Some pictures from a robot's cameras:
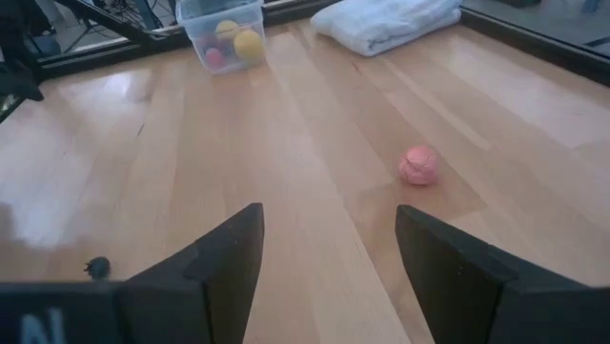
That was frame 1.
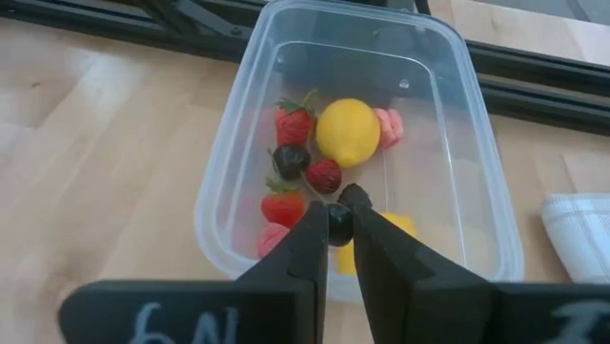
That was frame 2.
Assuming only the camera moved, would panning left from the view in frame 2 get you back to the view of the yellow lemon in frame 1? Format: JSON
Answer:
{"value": "no"}
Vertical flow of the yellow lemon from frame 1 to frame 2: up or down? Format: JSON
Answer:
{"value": "down"}
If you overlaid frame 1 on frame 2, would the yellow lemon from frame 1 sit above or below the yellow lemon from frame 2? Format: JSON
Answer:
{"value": "above"}
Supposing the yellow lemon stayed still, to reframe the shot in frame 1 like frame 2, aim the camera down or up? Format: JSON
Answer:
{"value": "up"}
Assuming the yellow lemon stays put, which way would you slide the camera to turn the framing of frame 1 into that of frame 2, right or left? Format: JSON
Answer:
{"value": "left"}
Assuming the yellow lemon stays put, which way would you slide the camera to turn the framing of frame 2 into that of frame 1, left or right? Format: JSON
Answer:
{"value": "right"}
